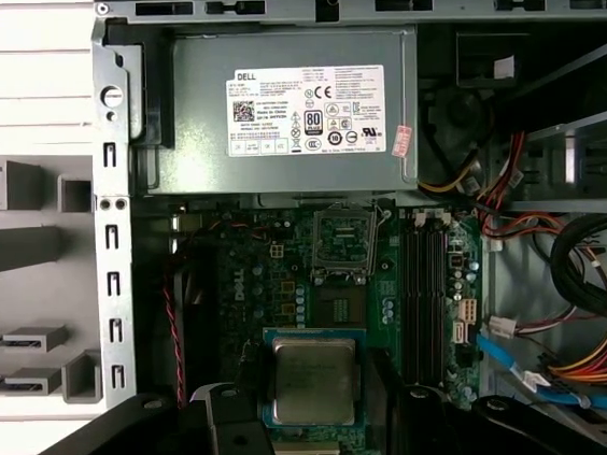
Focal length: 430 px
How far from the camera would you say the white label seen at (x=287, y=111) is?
0.210 metres
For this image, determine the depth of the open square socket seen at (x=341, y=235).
0.354 metres
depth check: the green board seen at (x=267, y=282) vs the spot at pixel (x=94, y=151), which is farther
the green board seen at (x=267, y=282)
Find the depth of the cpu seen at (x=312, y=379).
0.157 metres
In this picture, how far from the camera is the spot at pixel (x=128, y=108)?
0.195 metres
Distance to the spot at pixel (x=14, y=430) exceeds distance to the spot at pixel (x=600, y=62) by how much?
0.135 metres
